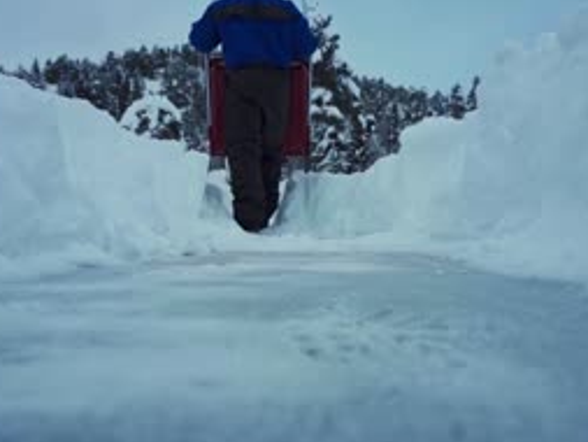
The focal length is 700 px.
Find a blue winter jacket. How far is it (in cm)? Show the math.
Position in the image: (254, 31)
Edges: (194, 24), (314, 38)
Size in pixels = sqrt((314 - 194)^2 + (38 - 24)^2) = 121 px
Real size: about 76.9 cm
Depth = focal length * real size / size in pixels = 700 * 76.9 / 121 = 444.9 cm
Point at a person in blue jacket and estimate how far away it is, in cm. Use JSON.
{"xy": [254, 84], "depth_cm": 448.3}
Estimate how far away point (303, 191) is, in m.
5.155
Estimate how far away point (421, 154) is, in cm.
485.3
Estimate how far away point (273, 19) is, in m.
4.355
